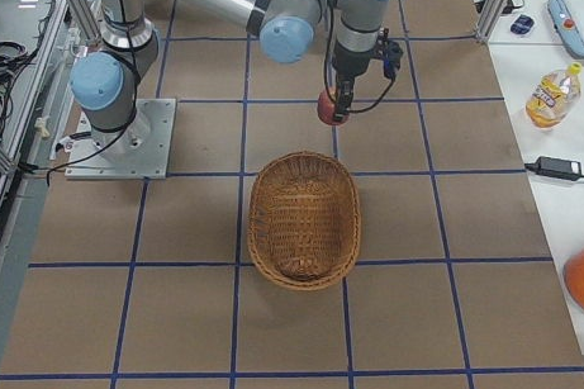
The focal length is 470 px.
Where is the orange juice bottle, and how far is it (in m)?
(556, 93), 1.256 m
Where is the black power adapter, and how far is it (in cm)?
(549, 166), 125.8 cm
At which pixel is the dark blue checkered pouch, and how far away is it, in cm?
(521, 25), 152.4 cm
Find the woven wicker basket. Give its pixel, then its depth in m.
(305, 208), 1.109 m
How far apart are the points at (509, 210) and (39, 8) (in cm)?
248.9
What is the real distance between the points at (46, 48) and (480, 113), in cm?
207.6
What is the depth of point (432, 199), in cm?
113.9
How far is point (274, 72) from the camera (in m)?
0.706
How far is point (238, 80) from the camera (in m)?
1.344
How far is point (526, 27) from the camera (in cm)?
151.9
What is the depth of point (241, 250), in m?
1.079
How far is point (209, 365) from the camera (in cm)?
95.1
